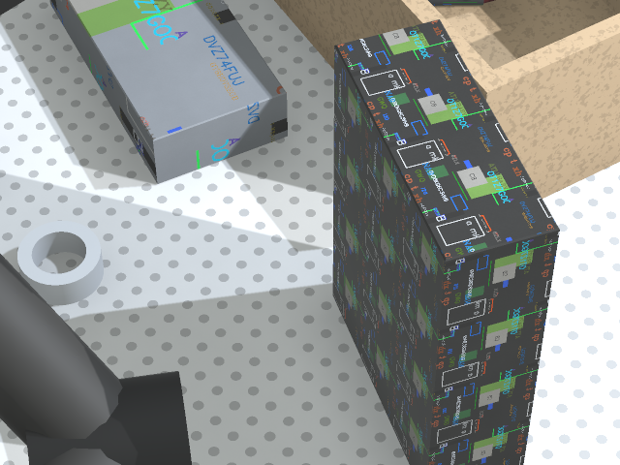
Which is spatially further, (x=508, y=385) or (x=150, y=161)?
(x=150, y=161)

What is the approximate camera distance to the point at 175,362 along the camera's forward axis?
1.039m

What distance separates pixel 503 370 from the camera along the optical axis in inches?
35.77

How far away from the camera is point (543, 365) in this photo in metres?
1.037

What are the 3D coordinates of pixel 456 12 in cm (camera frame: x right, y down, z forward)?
(9.8, -14.7, 122.0)

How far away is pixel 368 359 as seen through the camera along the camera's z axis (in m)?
1.023

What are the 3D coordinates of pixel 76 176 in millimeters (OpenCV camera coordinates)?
(-145, -35, 1131)

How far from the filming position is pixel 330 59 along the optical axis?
3.895 ft

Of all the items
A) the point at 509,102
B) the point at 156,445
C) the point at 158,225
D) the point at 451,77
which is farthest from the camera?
the point at 158,225

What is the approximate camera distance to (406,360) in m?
0.940

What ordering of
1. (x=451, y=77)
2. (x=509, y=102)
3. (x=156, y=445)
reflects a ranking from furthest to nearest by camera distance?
1. (x=509, y=102)
2. (x=451, y=77)
3. (x=156, y=445)

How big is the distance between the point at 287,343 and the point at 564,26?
0.316 meters

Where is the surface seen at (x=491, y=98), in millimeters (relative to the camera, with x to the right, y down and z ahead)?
(101, -75, 1015)

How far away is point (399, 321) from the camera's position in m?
0.932

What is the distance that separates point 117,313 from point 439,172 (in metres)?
0.279

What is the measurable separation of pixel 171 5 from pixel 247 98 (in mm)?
97

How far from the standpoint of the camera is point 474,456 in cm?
96.2

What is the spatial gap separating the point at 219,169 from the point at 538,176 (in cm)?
19.7

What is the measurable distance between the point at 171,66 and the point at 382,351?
0.257 meters

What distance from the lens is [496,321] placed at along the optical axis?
87.3 centimetres

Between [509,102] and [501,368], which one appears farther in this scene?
[509,102]

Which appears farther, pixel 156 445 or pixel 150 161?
pixel 150 161

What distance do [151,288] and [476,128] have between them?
0.907 ft
